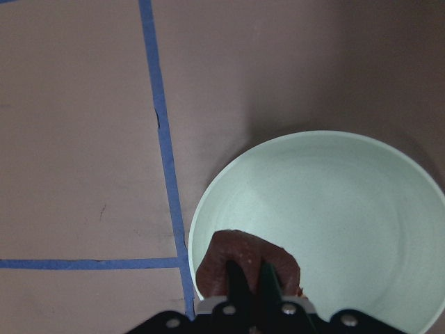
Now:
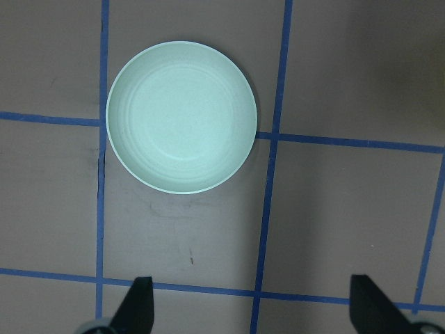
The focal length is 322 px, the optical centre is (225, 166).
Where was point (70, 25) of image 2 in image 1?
[110, 126]
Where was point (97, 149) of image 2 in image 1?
[182, 299]
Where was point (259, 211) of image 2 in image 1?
out of view
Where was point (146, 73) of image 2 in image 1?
[241, 185]
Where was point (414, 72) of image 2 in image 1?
out of view
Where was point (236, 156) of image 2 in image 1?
[417, 301]
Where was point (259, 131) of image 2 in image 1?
out of view
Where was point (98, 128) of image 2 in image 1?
[178, 270]
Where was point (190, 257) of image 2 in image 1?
out of view
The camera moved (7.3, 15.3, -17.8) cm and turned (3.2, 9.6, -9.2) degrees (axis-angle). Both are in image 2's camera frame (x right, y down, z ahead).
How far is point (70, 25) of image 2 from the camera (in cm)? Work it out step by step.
In image 1: (110, 126)
Lens distortion: small
Corrected for the turn = (110, 126) rotated by (-3.2, -9.6, 9.2) degrees = (53, 118)
Disparity in y = 118 - 25 = 93 px
Pixels from centre = 118 - 166 = -48 px
Depth = (focal length · move down - pixels from centre · move ahead) / disparity = (322 · 15.3 - (-48) · (-17.8)) / 93 = (4926.6 - 854.4) / 93 = 4072.2 / 93 = 43.8 cm
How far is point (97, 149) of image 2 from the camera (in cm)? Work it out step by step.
In image 1: (182, 299)
Lens distortion: small
Corrected for the turn = (182, 299) rotated by (-3.2, -9.6, 9.2) degrees = (100, 313)
Disparity in y = 313 - 149 = 164 px
Pixels from centre = 313 - 166 = 147 px
Depth = (focal length · move down - pixels from centre · move ahead) / disparity = (322 · 15.3 - 147 · (-17.8)) / 164 = (4926.6 - (-2616.6)) / 164 = 7543.2 / 164 = 46.0 cm
